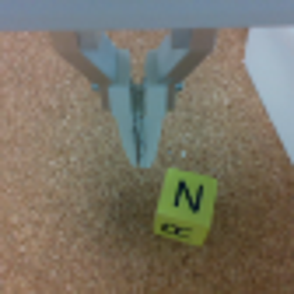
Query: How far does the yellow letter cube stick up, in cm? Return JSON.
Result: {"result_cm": 3.4}
